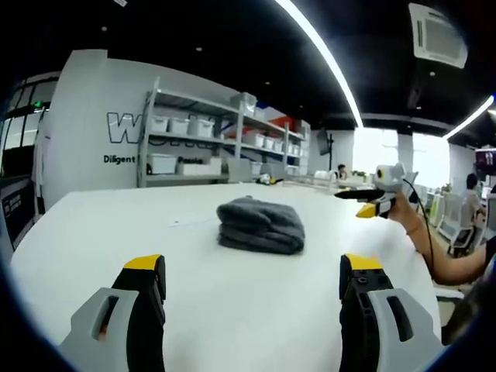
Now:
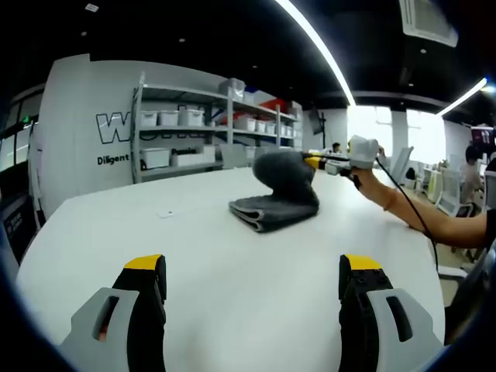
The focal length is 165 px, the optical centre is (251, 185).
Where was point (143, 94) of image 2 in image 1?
[156, 99]
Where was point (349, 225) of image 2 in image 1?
[352, 247]
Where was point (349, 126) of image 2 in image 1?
[355, 148]
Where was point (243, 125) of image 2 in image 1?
[251, 141]
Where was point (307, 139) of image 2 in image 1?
[313, 159]
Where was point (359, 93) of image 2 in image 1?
[368, 115]
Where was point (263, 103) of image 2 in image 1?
[273, 120]
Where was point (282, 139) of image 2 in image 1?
[289, 158]
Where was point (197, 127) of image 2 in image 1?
[206, 138]
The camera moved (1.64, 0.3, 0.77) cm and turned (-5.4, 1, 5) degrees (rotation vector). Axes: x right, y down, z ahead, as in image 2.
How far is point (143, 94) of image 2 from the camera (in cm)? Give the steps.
Match in image 1: (156, 99)
Lens distortion: too large to triangulate
Estimated depth ≈ 171.7 cm
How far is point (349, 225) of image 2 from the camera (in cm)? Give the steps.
Match in image 1: (352, 247)
Lens distortion: too large to triangulate
Estimated depth ≈ 31.4 cm
